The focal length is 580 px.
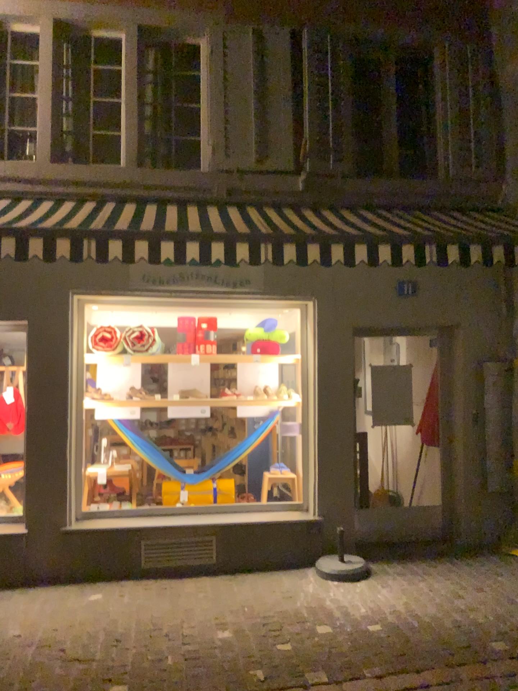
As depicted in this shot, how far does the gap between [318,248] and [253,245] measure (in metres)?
0.45

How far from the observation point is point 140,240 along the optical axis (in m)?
3.87

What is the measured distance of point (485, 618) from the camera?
398cm

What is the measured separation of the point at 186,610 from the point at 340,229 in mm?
3036

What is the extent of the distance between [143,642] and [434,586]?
2284mm

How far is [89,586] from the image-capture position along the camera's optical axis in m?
4.81

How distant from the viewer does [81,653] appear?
3.62 m

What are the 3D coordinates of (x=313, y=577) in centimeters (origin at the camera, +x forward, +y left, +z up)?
(478, -46, -198)

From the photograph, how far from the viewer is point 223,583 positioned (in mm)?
4781

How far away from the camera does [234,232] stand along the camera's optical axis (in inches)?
165

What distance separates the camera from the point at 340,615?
4.06m

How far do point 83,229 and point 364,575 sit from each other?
3.47 metres

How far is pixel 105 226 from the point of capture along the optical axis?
161 inches

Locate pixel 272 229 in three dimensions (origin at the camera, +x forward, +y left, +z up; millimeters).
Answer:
(4328, -109, 812)

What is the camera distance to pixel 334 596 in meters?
4.38

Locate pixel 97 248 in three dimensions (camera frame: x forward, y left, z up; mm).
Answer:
(3791, 1054, 587)
